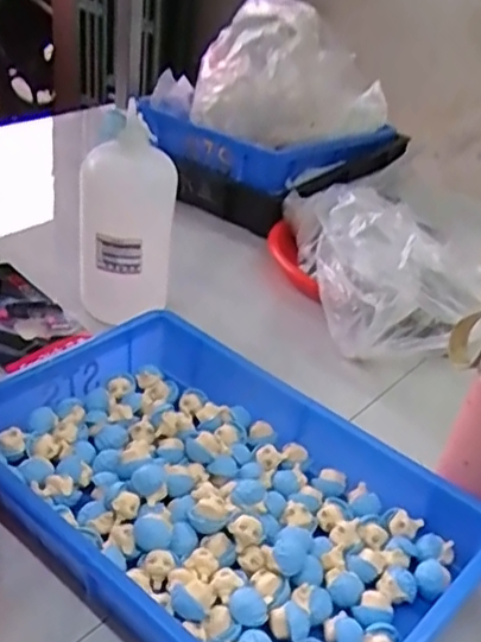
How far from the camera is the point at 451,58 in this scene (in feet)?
6.626

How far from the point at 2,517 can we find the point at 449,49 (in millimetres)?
1848

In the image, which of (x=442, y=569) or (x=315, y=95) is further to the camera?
(x=315, y=95)

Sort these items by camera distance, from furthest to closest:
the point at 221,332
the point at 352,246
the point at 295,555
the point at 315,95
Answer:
the point at 315,95
the point at 221,332
the point at 352,246
the point at 295,555

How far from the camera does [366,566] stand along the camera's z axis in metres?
0.508

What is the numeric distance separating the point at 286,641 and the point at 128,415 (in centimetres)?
23.3

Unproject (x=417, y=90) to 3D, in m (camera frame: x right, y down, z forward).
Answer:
(0.389, -0.504, 1.663)

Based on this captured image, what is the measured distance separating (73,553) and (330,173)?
70.3cm

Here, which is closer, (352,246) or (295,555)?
(295,555)

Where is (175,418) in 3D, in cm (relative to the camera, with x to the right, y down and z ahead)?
(-5.4, 8.0, 58.6)

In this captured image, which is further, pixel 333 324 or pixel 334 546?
pixel 333 324

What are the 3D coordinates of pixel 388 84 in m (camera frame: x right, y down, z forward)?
(0.322, -0.511, 1.642)

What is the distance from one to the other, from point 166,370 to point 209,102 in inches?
18.17

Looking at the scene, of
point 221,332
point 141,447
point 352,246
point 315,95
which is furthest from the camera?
point 315,95

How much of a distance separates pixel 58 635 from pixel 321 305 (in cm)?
43.4

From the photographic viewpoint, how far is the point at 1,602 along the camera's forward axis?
0.465m

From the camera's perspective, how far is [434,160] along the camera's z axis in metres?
2.225

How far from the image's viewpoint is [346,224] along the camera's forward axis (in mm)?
754

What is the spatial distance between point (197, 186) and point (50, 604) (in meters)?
0.642

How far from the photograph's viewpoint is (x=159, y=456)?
572mm

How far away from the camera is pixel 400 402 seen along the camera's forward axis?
2.346 ft

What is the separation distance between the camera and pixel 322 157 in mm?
1008

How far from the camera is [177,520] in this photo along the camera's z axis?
512mm
